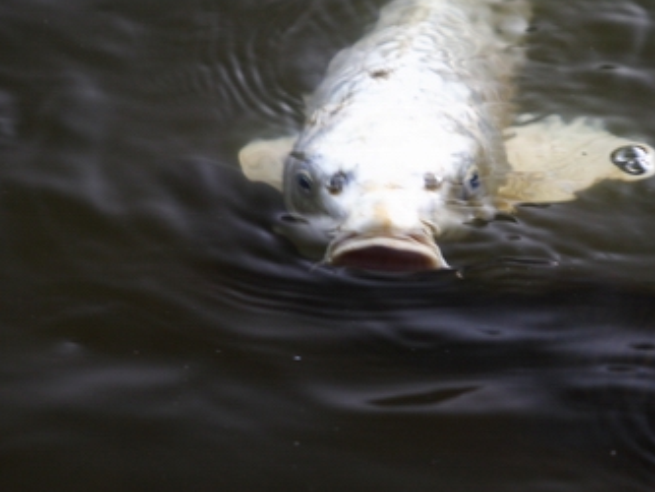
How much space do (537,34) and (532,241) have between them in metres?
1.10

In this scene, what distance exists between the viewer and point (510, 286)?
9.42ft

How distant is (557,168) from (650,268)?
1.80 ft

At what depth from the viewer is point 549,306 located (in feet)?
8.87

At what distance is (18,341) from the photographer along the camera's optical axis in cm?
312

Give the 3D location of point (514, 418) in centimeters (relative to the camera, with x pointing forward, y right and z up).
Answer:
(269, 41, -38)

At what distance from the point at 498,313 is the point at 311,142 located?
99 cm

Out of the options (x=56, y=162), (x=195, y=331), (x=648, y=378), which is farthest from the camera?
(x=56, y=162)

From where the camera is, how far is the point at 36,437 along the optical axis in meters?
2.88

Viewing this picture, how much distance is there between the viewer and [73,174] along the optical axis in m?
3.65

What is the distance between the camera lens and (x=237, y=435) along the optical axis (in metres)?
2.84

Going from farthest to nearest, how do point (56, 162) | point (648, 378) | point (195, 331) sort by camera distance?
point (56, 162) → point (195, 331) → point (648, 378)

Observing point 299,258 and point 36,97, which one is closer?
point 299,258

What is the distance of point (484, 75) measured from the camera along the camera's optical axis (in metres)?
3.92

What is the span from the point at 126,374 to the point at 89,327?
21cm

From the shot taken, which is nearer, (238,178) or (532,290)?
(532,290)

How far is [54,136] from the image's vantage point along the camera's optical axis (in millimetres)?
3782

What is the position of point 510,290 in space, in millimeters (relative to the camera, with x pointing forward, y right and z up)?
(2849, 427, -104)

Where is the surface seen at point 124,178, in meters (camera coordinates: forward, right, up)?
(3.65, -0.59, 0.20)

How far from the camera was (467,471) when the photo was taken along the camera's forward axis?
106 inches

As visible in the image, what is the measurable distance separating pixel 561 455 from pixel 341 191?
3.51 feet

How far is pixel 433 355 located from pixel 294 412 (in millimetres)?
346
